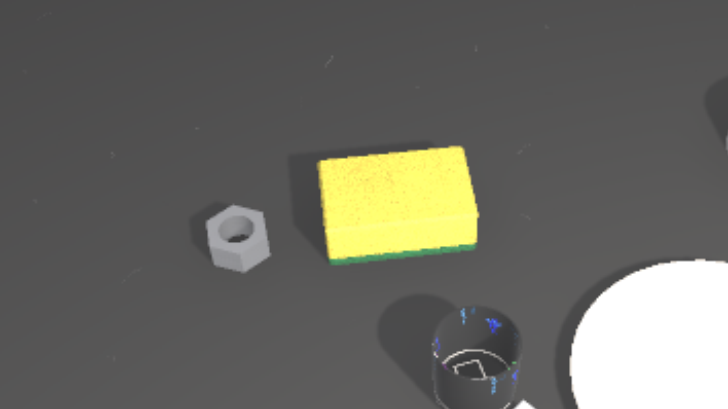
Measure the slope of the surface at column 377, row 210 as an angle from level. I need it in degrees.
0 degrees
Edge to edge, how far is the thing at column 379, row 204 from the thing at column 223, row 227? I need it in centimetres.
3.9 cm
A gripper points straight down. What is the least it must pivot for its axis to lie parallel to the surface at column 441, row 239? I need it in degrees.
1 degree
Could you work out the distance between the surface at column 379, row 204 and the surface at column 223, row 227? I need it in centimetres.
10.9 cm
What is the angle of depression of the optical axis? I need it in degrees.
48 degrees
